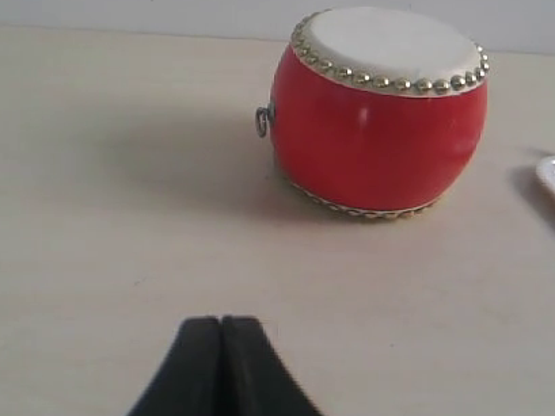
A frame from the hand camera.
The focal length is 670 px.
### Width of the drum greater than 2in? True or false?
true

